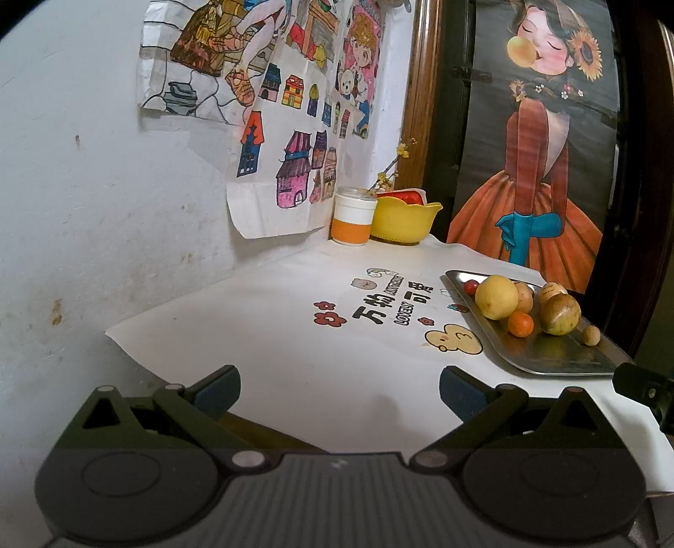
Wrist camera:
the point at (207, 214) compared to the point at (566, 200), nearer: The point at (207, 214)
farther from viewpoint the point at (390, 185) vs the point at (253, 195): The point at (390, 185)
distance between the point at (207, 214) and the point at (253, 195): 77 millimeters
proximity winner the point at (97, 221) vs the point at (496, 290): The point at (97, 221)
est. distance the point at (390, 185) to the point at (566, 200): 706 millimeters
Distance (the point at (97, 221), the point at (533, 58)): 1265 millimeters
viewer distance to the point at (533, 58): 701 millimeters
